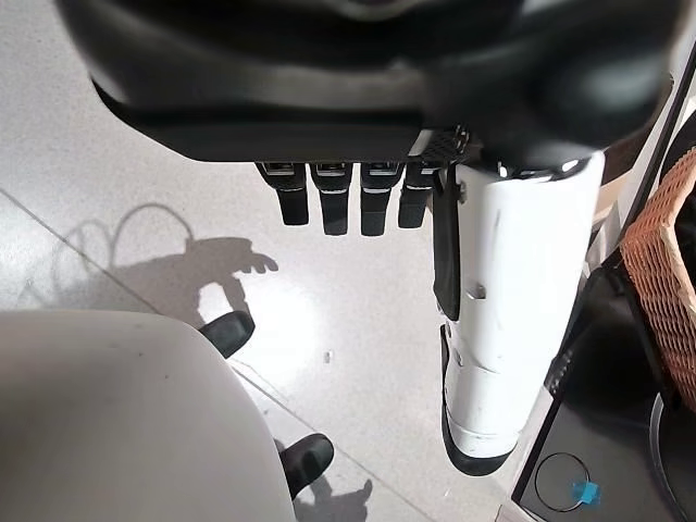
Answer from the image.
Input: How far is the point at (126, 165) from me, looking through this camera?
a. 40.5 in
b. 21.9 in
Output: b. 21.9 in
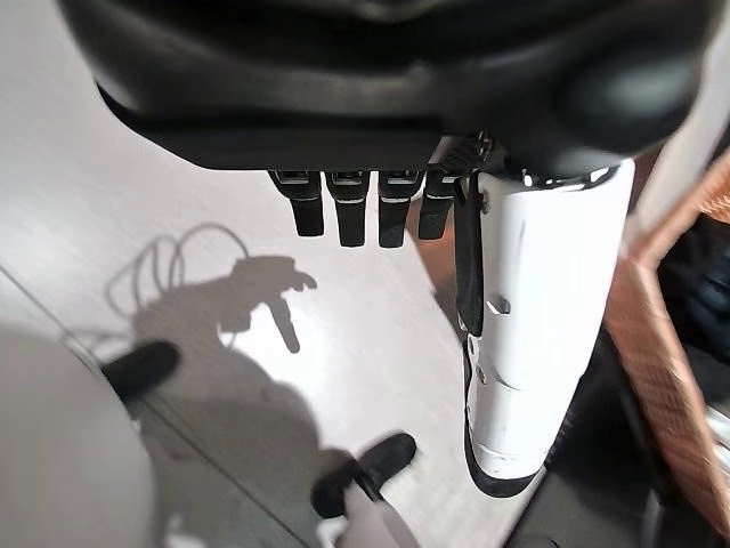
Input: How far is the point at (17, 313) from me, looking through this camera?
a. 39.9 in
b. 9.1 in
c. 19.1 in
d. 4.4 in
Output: c. 19.1 in
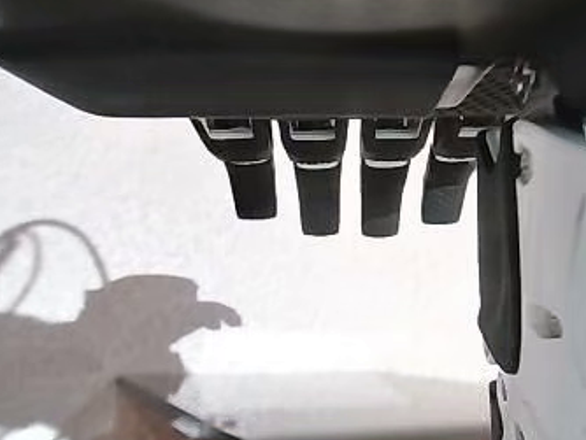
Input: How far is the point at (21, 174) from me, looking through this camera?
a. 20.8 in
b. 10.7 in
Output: a. 20.8 in
